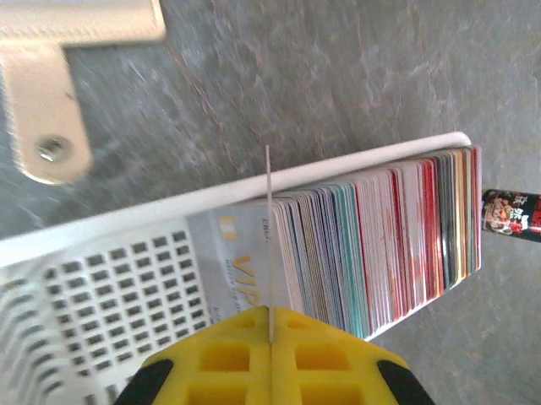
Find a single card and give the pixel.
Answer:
[268, 235]

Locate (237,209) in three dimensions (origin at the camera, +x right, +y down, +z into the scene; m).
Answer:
(-0.015, 0.004, 0.139)

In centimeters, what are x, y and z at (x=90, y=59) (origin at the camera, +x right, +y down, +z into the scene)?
(-7.7, -5.9, 13.8)

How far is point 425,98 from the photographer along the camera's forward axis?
9.68 inches

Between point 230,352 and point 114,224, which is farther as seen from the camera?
point 114,224

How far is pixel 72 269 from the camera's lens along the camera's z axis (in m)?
0.142

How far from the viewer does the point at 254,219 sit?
134mm

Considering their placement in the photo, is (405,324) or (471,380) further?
(471,380)

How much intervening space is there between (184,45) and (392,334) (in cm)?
25.6

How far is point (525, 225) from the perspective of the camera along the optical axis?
246 millimetres

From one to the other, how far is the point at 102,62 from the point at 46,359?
0.129 meters

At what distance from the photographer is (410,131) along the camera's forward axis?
0.796 feet

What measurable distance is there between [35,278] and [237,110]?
0.118m

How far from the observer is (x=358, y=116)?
216 millimetres

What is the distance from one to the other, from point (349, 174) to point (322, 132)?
0.050 metres

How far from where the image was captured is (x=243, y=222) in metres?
0.139

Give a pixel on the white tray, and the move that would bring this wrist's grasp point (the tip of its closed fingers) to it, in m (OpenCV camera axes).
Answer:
(101,278), offset (-0.079, 0.001, 0.055)

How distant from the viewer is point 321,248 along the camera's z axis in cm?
14.7

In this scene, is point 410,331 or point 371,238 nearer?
point 371,238
